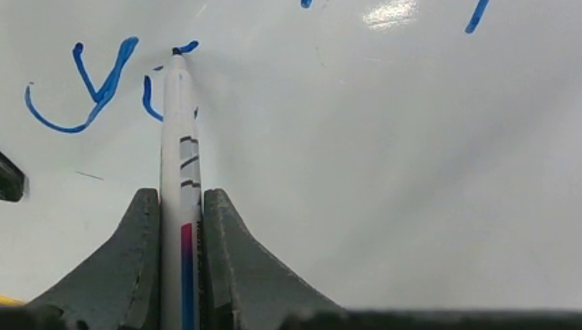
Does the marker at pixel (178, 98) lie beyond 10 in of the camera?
no
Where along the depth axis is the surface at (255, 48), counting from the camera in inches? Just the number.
6.9
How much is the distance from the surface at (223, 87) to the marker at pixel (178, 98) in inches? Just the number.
1.2
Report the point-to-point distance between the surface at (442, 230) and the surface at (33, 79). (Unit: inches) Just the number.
6.1
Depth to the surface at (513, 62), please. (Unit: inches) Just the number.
7.0
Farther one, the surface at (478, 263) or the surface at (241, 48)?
surface at (478, 263)
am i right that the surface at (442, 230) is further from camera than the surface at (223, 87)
yes
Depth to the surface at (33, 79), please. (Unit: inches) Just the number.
7.3
